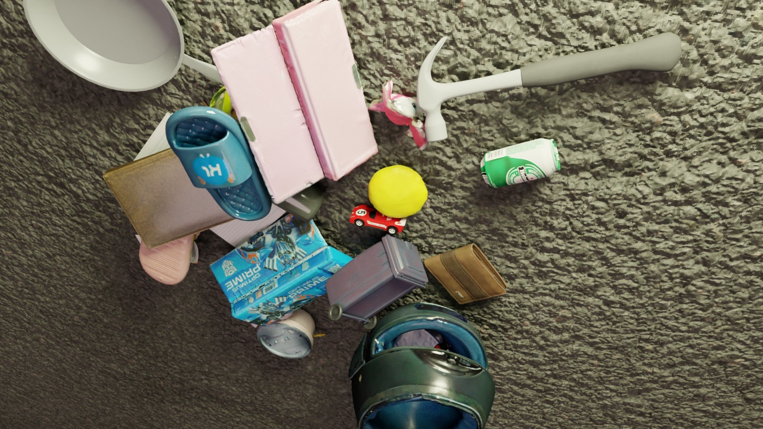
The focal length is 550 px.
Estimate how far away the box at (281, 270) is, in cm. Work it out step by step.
Endpoints: (231, 315), (337, 250)
Physical size ≈ 22.4 cm
Size in pixels = √((337 − 231)² + (315 − 250)²) = 124 px
Distance from the camera = focal length × physical size / size in pixels = 550 × 22.4 / 124 = 99.4 cm
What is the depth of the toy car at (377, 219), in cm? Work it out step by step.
Endpoints: (351, 211), (403, 229)
Physical size ≈ 8.9 cm
Size in pixels = √((403 − 351)² + (229 − 211)²) = 55 px
Distance from the camera = focal length × physical size / size in pixels = 550 × 8.9 / 55 = 89.0 cm
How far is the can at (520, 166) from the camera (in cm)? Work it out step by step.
Endpoints: (481, 173), (558, 153)
Physical size ≈ 11.1 cm
Size in pixels = √((558 − 481)² + (173 − 153)²) = 80 px
Distance from the camera = focal length × physical size / size in pixels = 550 × 11.1 / 80 = 76.3 cm
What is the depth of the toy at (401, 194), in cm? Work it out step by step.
Endpoints: (368, 191), (428, 191)
Physical size ≈ 9.3 cm
Size in pixels = 428 − 368 = 60 px
Distance from the camera = focal length × physical size / size in pixels = 550 × 9.3 / 60 = 85.2 cm
